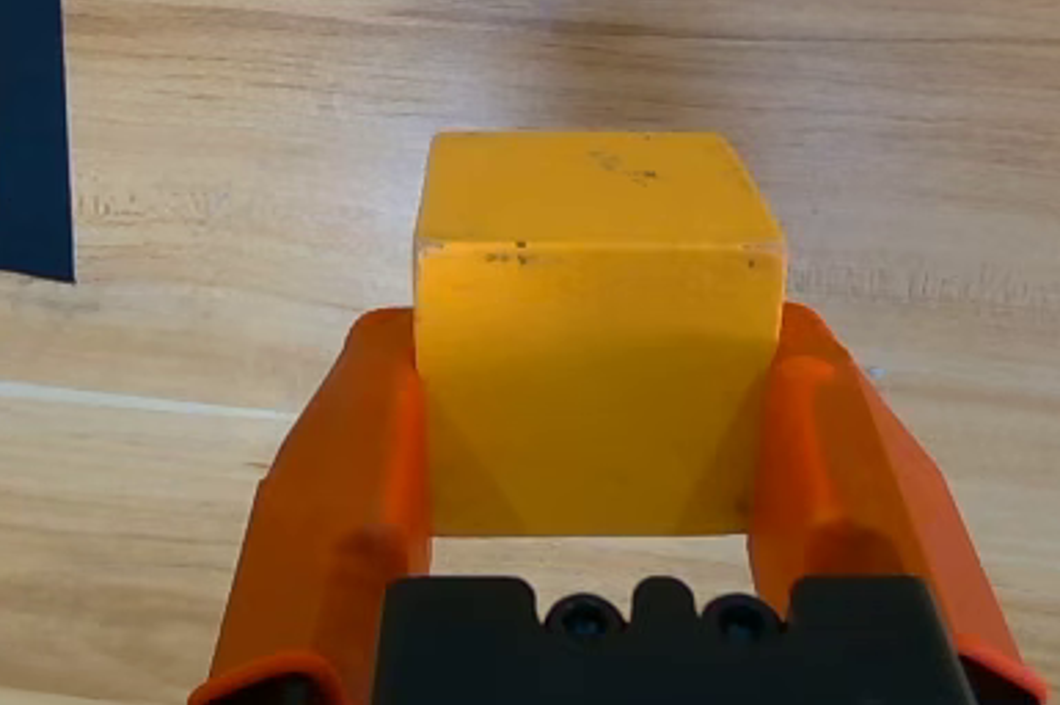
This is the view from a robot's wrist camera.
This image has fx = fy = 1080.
**Question:** Can the hand, opened 2.5 in, get around the yellow cube? Return a boolean.
**Answer:** True

**Question:** Depth reading at the yellow cube? A rough figure will do.
**Answer:** 5 in.

